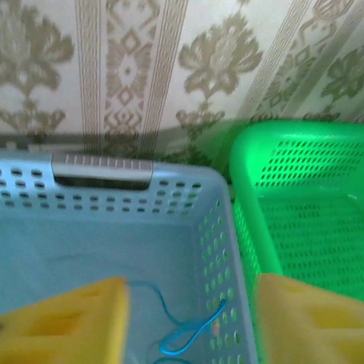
Depth-wise, along the approach, the blue basket at [99, 163] lies in front of the fingers by 15.3 cm.
With the gripper as reference, the blue basket at [99, 163] sits to the left.
